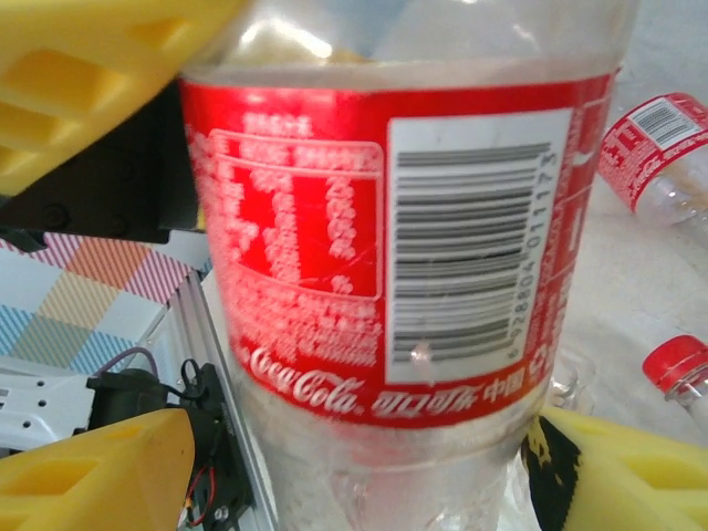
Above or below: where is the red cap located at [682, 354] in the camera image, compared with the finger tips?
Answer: above
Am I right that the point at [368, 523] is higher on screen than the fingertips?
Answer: no
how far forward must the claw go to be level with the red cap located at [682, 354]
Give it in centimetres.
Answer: 9.8 centimetres
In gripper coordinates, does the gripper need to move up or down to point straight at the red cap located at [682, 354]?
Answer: down
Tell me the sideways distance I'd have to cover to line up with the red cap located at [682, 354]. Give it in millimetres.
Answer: right by 156 millimetres
